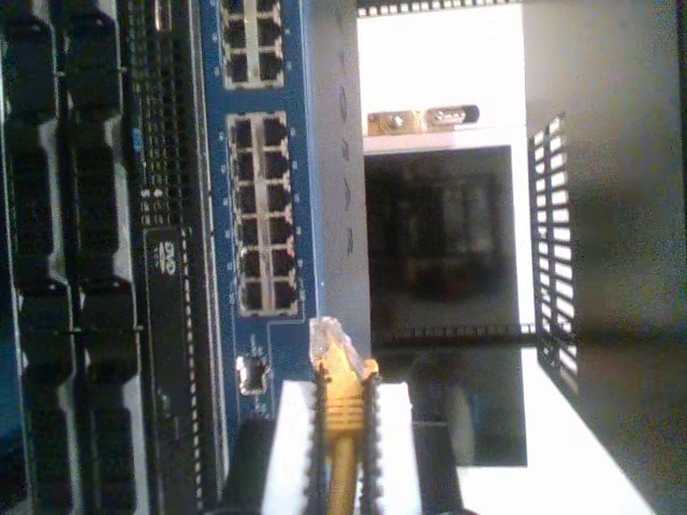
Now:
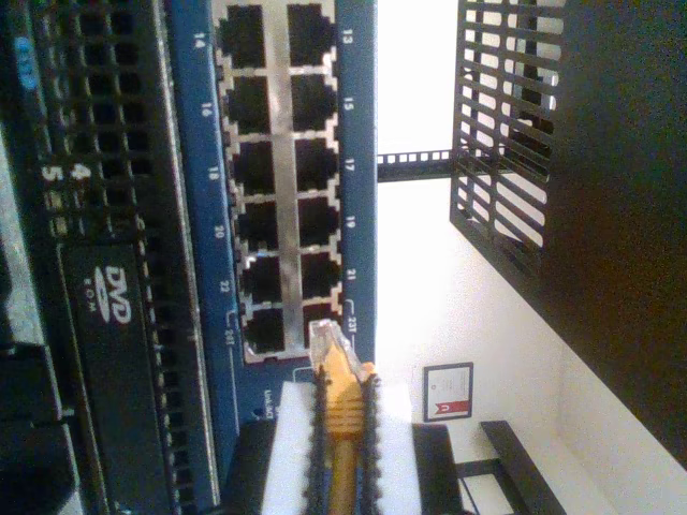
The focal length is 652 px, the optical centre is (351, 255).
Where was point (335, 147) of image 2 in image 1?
[288, 188]
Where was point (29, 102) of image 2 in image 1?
[138, 158]
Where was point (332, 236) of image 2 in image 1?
[288, 239]
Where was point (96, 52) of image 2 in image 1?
[169, 137]
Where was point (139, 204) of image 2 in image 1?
[183, 209]
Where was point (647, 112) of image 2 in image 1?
[602, 218]
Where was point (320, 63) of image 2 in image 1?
[279, 144]
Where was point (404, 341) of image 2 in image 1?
out of view
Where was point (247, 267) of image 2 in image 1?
[241, 256]
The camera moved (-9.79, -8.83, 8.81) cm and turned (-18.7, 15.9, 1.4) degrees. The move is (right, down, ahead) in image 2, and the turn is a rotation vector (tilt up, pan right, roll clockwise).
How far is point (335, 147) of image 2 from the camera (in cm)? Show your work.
Same point in image 1: (288, 188)
Lens distortion: small
Without the rotation = (288, 188) rotated by (18.7, -15.9, -1.4) degrees = (72, -54)
Shift in x = 72 − 335 = -263 px
Pixels from centre = 72 − 351 = -279 px
Depth = (focal length × move right − pixels from centre × move ahead) ÷ shift = (652 × (-9.79) − (-279) × 8.81) ÷ (-263) = (-6383.08 − (-2457.99)) ÷ (-263) = -3925.09 ÷ (-263) = 14.9 cm
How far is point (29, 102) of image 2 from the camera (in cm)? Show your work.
Same point in image 1: (138, 158)
Lens distortion: small
Without the rotation = (138, 158) rotated by (18.7, -15.9, -1.4) degrees = (-140, -108)
Shift in y = -108 − 102 = -210 px
Pixels from centre = -108 − 255 = -363 px
Depth = (focal length × move down − pixels from centre × move ahead) ÷ shift = (652 × (-8.83) − (-363) × 8.81) ÷ (-210) = (-5757.16 − (-3198.03)) ÷ (-210) = -2559.13 ÷ (-210) = 12.2 cm
